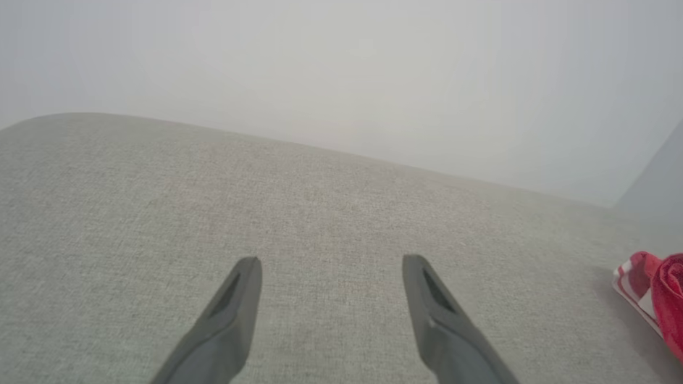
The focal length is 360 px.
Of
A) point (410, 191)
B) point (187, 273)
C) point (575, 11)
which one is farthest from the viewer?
point (575, 11)

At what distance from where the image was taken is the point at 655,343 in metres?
0.242

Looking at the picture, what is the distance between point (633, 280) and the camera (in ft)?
0.887

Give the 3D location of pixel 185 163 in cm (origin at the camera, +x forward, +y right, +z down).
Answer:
(33.5, -15.1, -2.8)

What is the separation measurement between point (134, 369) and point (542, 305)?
0.871ft

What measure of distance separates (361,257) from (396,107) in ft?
1.315

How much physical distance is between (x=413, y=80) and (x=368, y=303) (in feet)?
1.474

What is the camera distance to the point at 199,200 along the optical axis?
28.9cm

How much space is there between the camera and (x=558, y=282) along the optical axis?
0.276 metres

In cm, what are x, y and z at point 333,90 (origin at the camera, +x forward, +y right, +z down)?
(58.6, -1.4, -16.9)

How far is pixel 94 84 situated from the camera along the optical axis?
560 mm

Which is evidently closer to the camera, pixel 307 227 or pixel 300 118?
pixel 307 227

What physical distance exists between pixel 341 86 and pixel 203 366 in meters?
0.558

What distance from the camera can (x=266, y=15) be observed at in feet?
1.711

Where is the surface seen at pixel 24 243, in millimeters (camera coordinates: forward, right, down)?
(217, -208, 34)

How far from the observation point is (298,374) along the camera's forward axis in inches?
7.23

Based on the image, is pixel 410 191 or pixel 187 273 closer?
pixel 187 273

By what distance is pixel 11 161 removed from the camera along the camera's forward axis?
0.946 feet

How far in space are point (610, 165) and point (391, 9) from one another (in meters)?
0.531

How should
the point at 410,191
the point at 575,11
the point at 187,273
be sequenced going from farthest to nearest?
the point at 575,11 → the point at 410,191 → the point at 187,273

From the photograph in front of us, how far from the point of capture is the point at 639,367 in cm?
22.4

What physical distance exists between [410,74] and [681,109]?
513 mm
